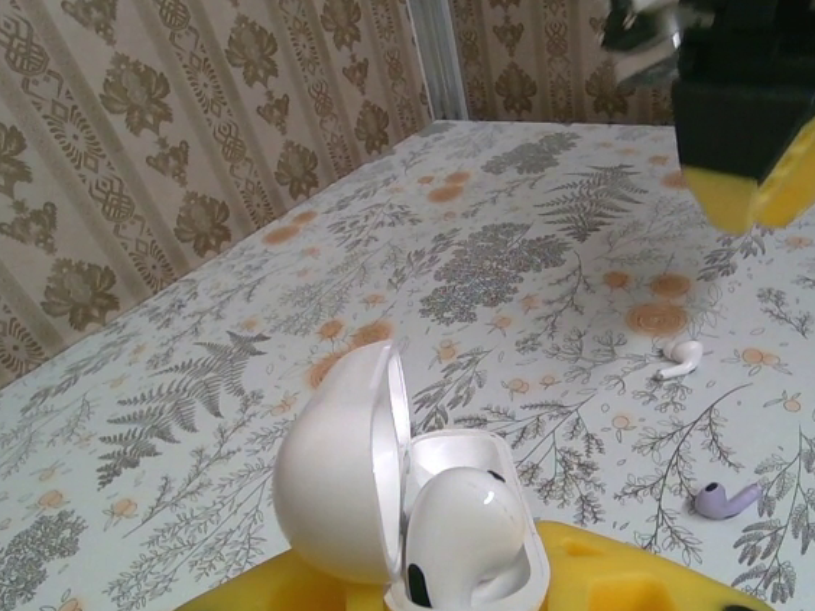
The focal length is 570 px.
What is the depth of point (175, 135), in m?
0.57
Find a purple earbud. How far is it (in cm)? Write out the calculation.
Position in the image: (724, 499)
Edges: (697, 500), (755, 502)
Span in the image = √((755 - 697)² + (502 - 500)²) = 58 px
Actual span ≈ 2.7 cm
Distance from the camera = focal length · actual span / span in the image = 570 · 2.7 / 58 = 26.5 cm
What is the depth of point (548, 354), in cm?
36.9
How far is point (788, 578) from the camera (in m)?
0.23
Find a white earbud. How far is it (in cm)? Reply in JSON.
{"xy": [679, 358], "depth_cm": 34.1}
